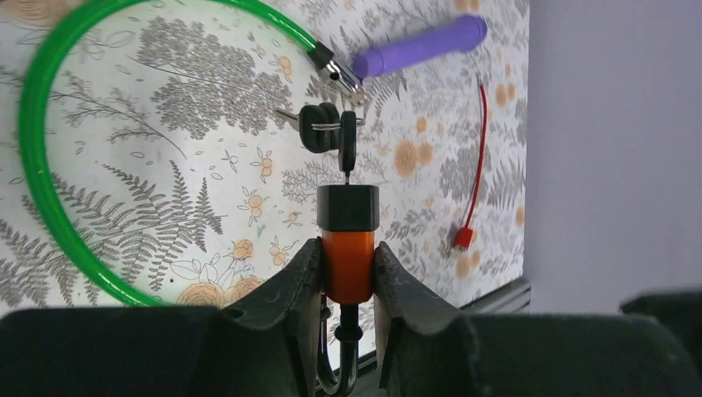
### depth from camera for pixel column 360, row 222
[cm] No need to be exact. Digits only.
12

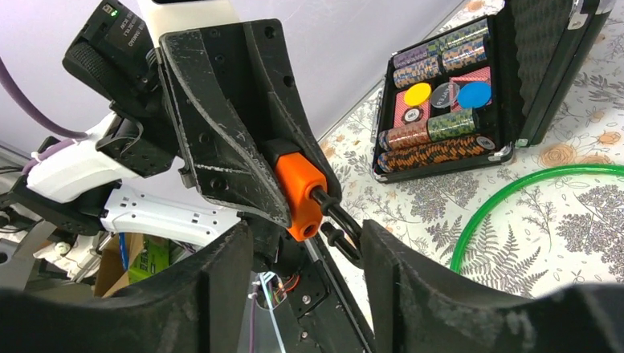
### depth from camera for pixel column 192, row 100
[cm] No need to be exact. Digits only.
18

